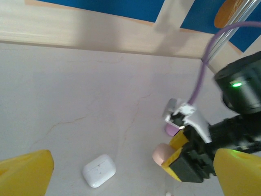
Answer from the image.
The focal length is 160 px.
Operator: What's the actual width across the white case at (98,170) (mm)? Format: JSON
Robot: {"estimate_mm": 58}
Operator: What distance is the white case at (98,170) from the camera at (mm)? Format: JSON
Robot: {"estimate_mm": 291}
